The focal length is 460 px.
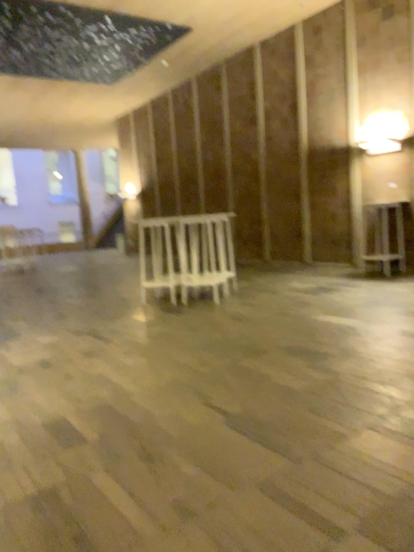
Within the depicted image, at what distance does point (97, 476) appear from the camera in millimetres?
2080

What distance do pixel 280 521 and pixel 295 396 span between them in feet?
3.76

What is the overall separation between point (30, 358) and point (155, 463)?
217cm

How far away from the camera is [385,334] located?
3.96 meters

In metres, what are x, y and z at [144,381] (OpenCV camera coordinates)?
(-0.43, 0.78, 3.24)

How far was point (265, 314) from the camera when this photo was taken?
16.1 feet

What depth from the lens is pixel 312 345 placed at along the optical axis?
3797 millimetres

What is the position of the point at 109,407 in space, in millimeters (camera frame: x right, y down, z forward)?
(-586, 839, 2828)

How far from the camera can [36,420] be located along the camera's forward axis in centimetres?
270

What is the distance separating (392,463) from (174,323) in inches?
118

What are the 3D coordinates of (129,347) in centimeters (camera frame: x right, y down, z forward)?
(-68, 68, 409)

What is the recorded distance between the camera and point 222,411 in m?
2.68

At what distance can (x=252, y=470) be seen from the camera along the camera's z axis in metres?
2.06

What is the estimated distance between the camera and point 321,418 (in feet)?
8.21

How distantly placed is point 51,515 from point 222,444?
2.76 feet

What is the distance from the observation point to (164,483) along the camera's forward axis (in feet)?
6.57

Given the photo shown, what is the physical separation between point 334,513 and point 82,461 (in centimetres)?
118

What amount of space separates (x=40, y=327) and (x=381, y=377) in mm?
3474
